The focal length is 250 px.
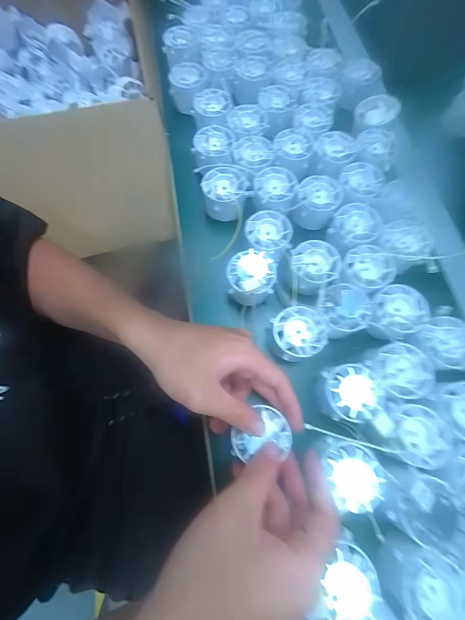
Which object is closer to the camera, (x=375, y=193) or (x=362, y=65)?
(x=375, y=193)

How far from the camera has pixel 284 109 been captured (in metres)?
0.326

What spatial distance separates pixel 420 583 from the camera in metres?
0.186

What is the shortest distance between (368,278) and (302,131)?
0.663ft

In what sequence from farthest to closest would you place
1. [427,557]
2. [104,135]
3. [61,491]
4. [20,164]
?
[20,164] > [104,135] > [61,491] > [427,557]

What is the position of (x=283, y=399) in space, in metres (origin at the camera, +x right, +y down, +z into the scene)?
(0.042, 0.074, 0.209)

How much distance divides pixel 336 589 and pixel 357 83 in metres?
0.529

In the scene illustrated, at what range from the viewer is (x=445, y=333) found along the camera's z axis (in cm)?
24.0

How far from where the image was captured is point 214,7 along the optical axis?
0.374 m

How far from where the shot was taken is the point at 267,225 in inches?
10.91

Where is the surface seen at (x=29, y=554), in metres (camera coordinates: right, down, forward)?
(-0.176, 0.212, 0.221)

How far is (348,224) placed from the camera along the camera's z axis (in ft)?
0.908

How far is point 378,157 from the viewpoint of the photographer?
298 mm

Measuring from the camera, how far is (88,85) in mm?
494

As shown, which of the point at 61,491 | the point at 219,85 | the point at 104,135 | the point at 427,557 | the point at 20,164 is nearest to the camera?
the point at 427,557

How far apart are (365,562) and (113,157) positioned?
55.7 centimetres

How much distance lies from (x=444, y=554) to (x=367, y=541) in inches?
2.11

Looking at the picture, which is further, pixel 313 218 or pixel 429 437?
pixel 313 218

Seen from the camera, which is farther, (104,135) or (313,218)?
(104,135)

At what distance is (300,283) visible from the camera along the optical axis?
0.263 metres

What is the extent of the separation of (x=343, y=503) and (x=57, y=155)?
580 millimetres

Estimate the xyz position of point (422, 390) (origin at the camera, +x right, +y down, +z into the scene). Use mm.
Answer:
(169, 72, 226)

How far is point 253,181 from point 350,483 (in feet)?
0.995
